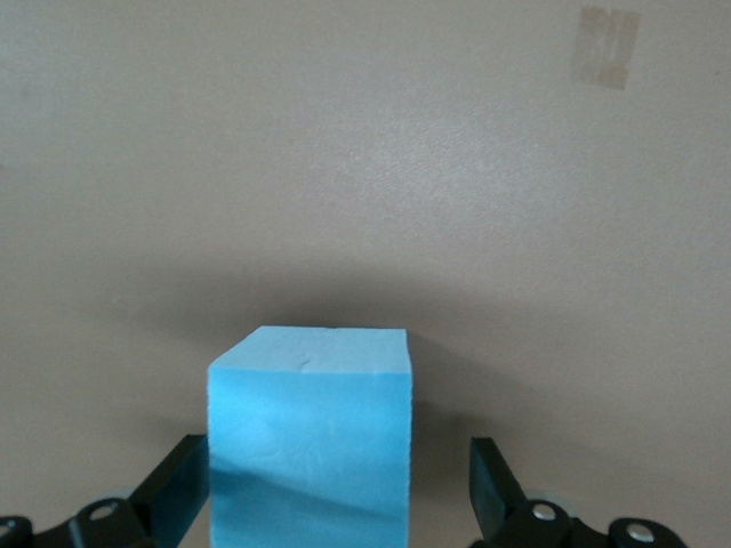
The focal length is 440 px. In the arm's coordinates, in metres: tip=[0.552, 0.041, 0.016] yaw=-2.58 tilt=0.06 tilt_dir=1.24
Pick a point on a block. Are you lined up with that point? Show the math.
Block: pixel (308, 445)
Where the gripper would land: (341, 446)
Offset right in the image ≈ -0.005 m
Offset up in the image ≈ 0.020 m
Image right, in the arm's axes = (cos(yaw), sin(yaw)) = (cos(-2.58), sin(-2.58)) = (-0.846, -0.533)
Image up, in the arm's axes = (-sin(yaw), cos(yaw)) = (0.533, -0.846)
Move = offset right · image right + offset up · image up = -0.005 · (-0.846, -0.533) + 0.020 · (0.533, -0.846) = (0.015, -0.014) m
Goal = tip + move = (0.552, 0.041) + (0.015, -0.014) = (0.567, 0.027) m
Distance to move = √(0.015² + (-0.014)²) = 0.021 m
Lined up (within 0.02 m)? 0.021 ≥ 0.02, so no
